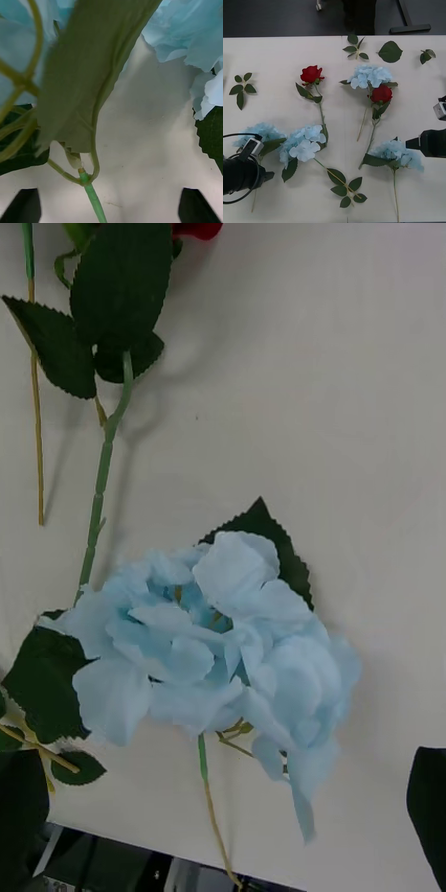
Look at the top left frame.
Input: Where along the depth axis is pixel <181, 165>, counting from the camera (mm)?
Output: 136
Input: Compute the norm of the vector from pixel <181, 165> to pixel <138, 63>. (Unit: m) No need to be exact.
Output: 0.08
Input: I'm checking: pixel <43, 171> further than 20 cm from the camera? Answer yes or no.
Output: No
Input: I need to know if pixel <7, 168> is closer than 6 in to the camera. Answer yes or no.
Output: Yes
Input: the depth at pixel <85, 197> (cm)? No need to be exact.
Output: 12
